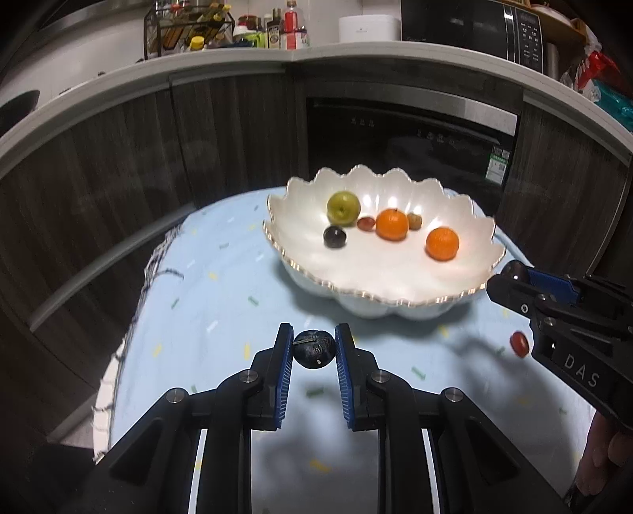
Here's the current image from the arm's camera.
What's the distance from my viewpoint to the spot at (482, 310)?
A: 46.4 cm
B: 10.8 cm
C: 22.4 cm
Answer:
C
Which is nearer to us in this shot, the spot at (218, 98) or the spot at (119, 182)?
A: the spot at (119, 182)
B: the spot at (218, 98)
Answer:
A
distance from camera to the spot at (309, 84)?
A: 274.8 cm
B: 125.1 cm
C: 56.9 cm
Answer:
C
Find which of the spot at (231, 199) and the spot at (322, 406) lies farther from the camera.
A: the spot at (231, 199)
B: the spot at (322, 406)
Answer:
A
